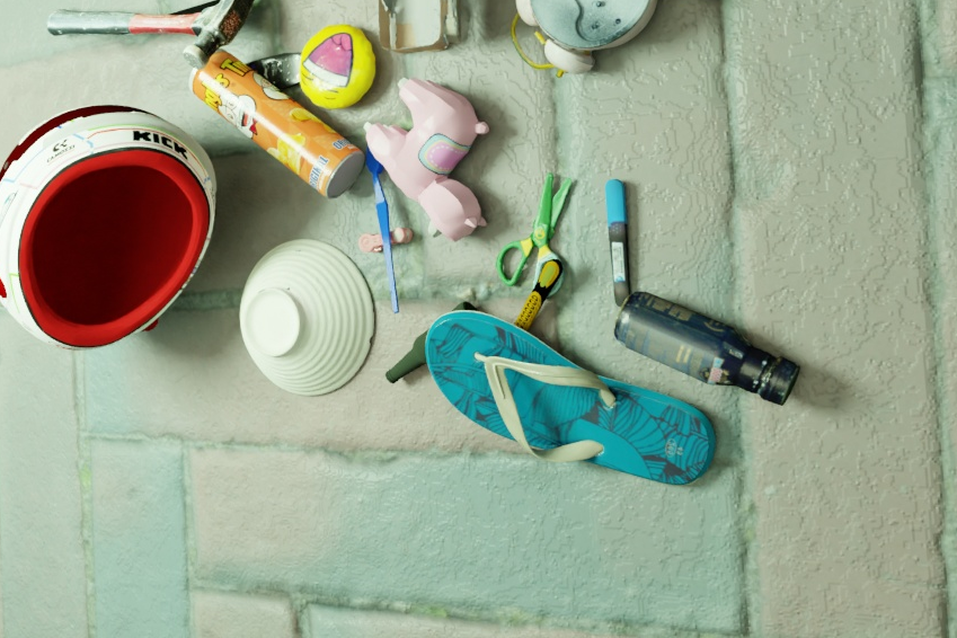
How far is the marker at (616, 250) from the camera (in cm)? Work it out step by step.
Opposite edges: (614, 178), (622, 305)
Physical size parallel to the image plane ≈ 12.2 cm
Apparent size = sqrt((622 - 614)^2 + (305 - 178)^2) = 127 px
Focal length ≈ 1030 px
Distance from the camera = focal length * physical size / apparent size = 1030 * 12.2 / 127 = 98.9 cm
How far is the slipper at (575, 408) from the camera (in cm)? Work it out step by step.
Opposite edges: (424, 339), (708, 468)
Physical size parallel to the image plane ≈ 29.8 cm
Apparent size = sqrt((708 - 424)^2 + (468 - 339)^2) = 312 px
Distance from the camera = focal length * physical size / apparent size = 1030 * 29.8 / 312 = 98.4 cm
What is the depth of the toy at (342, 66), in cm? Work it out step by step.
Opposite edges: (337, 24), (337, 109)
Physical size parallel to the image plane ≈ 9.2 cm
Apparent size = 109 - 24 = 85 px
Distance from the camera = focal length * physical size / apparent size = 1030 * 9.2 / 85 = 111.5 cm
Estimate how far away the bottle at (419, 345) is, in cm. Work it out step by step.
Opposite edges: (470, 302), (390, 382)
Physical size parallel to the image plane ≈ 11.8 cm
Apparent size = sqrt((470 - 390)^2 + (382 - 302)^2) = 113 px
Distance from the camera = focal length * physical size / apparent size = 1030 * 11.8 / 113 = 107.6 cm
